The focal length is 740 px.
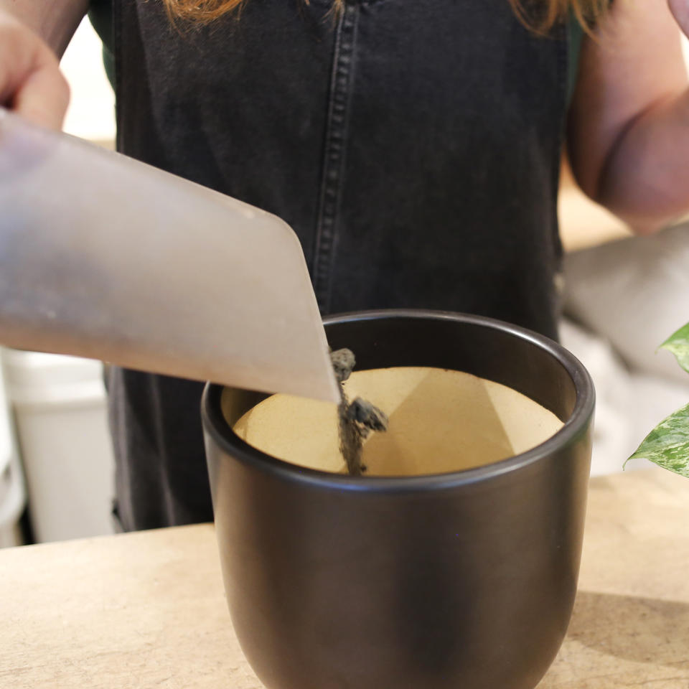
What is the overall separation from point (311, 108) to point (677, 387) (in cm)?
61

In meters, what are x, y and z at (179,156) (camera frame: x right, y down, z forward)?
(-0.12, -0.13, 0.53)

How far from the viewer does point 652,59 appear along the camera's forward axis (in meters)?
0.62

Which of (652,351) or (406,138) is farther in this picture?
(652,351)

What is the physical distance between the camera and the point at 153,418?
626 millimetres

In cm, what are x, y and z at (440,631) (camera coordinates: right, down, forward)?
(3, 10, 25)

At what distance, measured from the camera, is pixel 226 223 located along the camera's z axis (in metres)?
0.24

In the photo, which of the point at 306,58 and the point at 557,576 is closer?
the point at 557,576

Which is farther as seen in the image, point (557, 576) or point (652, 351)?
point (652, 351)

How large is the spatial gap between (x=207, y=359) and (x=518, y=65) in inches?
17.3

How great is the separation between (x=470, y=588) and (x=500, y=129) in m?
0.41

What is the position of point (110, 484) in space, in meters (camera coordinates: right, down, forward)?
(-0.36, 0.22, 1.15)

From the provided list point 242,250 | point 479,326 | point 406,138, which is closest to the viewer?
point 242,250

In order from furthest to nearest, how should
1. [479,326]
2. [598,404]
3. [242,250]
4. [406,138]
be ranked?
[598,404], [406,138], [479,326], [242,250]

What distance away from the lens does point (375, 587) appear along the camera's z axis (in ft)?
0.80

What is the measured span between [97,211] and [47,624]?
257mm

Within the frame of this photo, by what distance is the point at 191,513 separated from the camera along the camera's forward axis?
63 cm

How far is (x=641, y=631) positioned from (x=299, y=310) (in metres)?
0.25

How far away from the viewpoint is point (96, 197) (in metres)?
0.21

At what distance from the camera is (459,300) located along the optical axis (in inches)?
24.0

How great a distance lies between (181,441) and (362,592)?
39cm

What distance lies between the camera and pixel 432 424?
369 mm

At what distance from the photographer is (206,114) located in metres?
0.52
